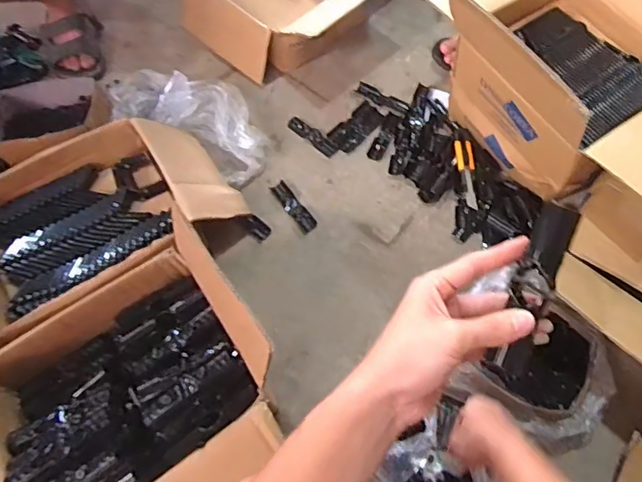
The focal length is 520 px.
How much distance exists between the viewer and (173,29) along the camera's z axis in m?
1.310

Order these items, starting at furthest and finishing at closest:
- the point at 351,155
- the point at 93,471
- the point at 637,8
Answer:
the point at 351,155 > the point at 637,8 > the point at 93,471

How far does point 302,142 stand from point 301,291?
1.079ft

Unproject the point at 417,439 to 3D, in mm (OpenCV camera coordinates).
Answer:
(149, 294, 799)

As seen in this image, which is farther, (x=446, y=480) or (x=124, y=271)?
(x=124, y=271)

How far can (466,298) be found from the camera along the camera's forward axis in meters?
0.408

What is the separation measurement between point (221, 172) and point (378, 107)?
1.179 feet

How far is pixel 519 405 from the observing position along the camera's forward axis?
0.760 m

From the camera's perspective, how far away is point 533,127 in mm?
805

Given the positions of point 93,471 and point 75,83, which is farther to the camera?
point 75,83

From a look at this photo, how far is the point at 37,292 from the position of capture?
3.078 ft

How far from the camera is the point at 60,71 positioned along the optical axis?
1227 mm

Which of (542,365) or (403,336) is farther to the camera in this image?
(542,365)

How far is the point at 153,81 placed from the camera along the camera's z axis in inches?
44.89

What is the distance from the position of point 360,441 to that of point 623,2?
0.893 m

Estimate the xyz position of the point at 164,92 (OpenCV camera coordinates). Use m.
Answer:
(-0.310, -0.305, 1.085)

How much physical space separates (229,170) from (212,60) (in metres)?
0.325

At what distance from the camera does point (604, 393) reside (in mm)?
757

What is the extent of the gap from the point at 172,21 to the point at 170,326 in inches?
33.25

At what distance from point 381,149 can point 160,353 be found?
1.821ft

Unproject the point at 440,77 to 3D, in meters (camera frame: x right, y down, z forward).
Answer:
(0.276, -0.377, 1.133)

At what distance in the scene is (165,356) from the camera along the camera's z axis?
81.0cm

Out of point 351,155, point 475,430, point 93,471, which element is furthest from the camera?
point 351,155
